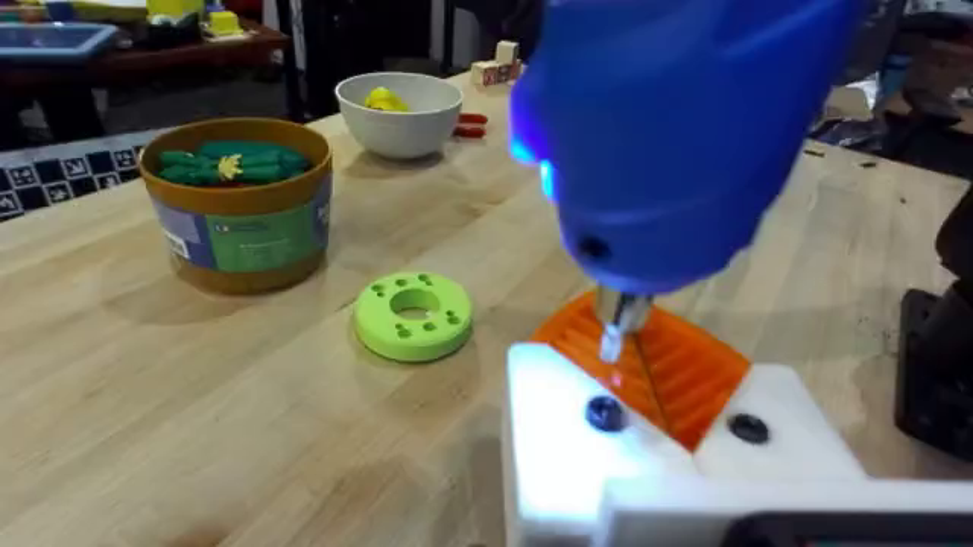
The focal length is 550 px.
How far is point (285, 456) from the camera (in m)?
0.33
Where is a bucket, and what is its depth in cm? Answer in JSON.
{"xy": [245, 233], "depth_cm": 40.1}
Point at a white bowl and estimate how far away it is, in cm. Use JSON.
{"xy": [403, 135], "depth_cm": 62.0}
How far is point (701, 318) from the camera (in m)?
0.47
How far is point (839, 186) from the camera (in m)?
0.72
